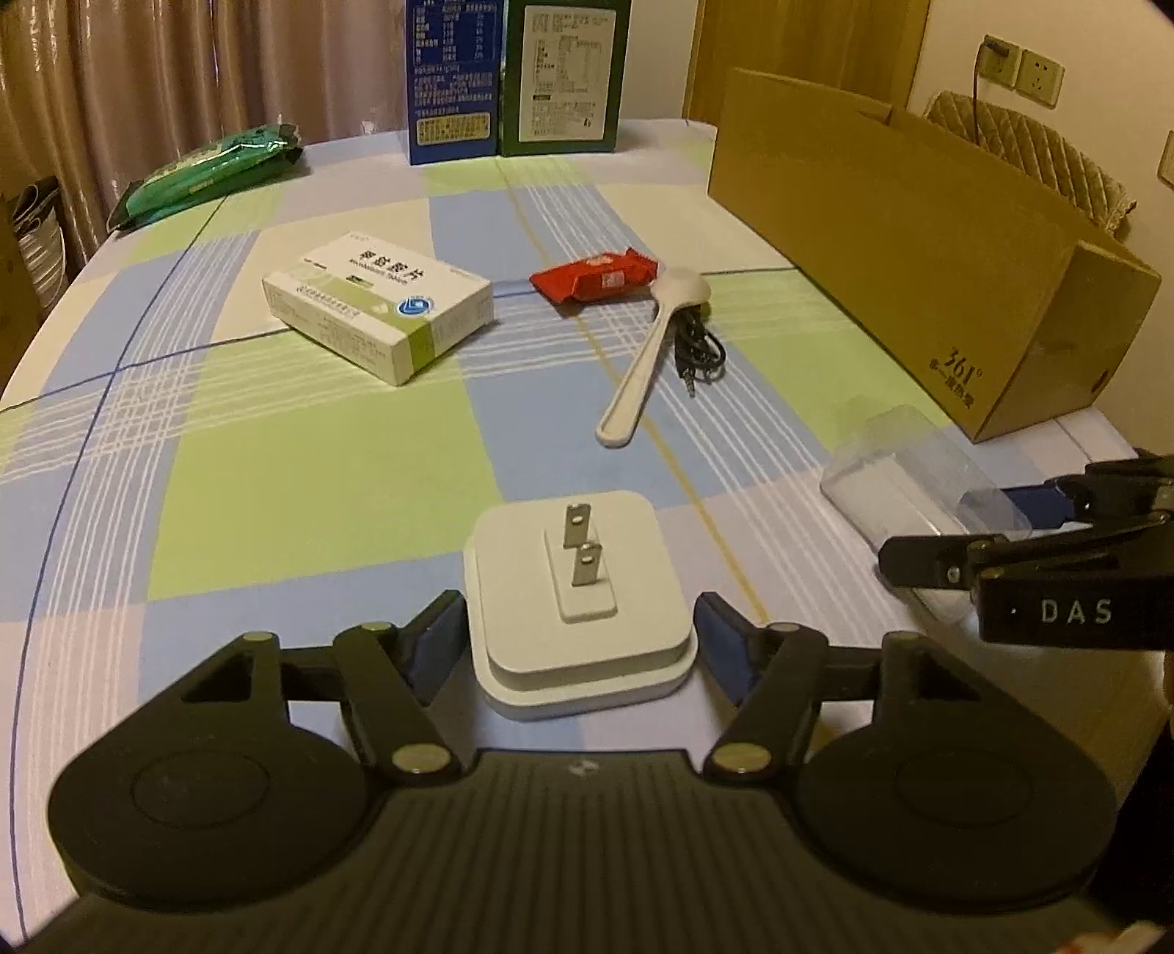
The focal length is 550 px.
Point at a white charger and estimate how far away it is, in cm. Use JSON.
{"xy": [580, 621], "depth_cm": 13.5}
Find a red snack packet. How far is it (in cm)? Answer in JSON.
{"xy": [601, 276], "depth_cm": 29.5}
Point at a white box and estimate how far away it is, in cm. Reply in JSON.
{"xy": [385, 306], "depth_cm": 24.8}
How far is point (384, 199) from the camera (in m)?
0.404
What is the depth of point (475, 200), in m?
0.403
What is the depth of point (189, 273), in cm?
31.9
